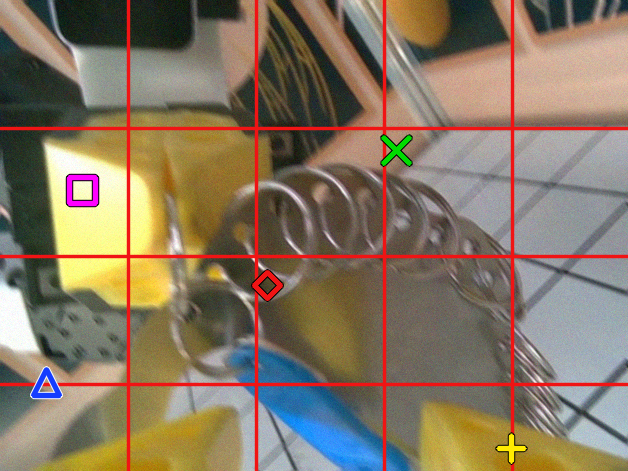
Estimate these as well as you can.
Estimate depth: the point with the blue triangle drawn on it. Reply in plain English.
It's 0.721 metres away.
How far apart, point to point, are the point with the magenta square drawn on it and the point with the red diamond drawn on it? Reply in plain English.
About 0.043 metres apart.
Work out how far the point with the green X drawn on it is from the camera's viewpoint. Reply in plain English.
Close to 0.845 metres.
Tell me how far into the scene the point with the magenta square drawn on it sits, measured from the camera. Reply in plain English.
It's 0.095 metres away.
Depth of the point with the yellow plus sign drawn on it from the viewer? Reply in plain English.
The camera is 0.069 metres from the point with the yellow plus sign drawn on it.
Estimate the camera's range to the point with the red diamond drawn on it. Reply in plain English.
0.102 metres.
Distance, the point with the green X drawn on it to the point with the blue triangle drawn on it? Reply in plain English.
They're about 0.702 metres apart.
